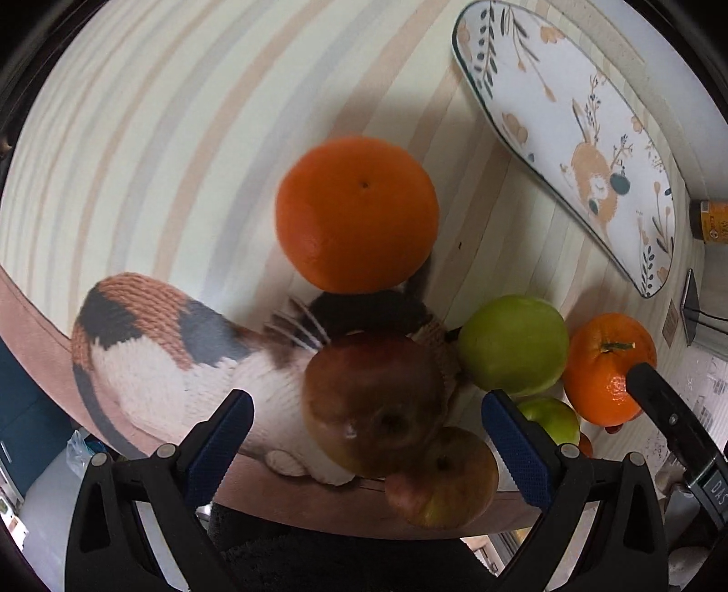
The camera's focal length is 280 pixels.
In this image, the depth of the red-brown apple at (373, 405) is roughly 3.7 inches.
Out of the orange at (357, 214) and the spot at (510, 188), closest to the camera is the orange at (357, 214).
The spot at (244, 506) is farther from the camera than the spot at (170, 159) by 2.1 inches.
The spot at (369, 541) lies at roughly 7.2 inches from the camera.
